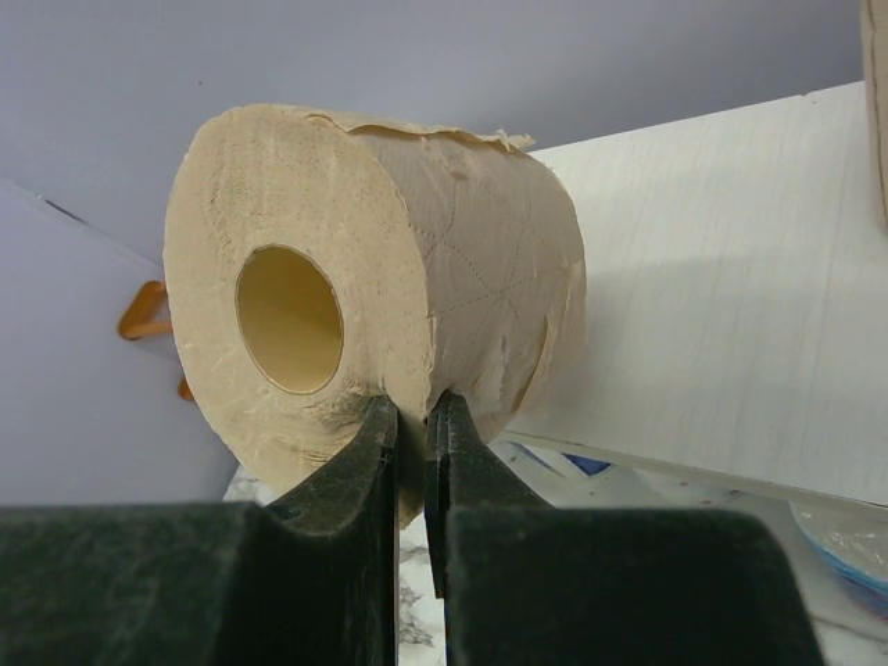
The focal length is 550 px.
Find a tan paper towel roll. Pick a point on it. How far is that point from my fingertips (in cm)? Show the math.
Where the fingertips would meet: pixel (421, 402), depth ≈ 14.9 cm
Tan paper towel roll: pixel (353, 257), depth ≈ 12.7 cm
Forward = object depth - fingertip depth = 12.7 - 14.9 = -2.2 cm
Right of the fingertips ≈ -1.5 cm
Down from the fingertips ≈ -3.6 cm
Total distance = sqrt(forward^2 + right^2 + down^2) = sqrt((-2.2)^2 + (-1.5)^2 + (-3.6)^2) = 4.5 cm
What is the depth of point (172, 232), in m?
0.155
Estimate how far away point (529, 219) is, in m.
0.155
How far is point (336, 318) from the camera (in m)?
0.153
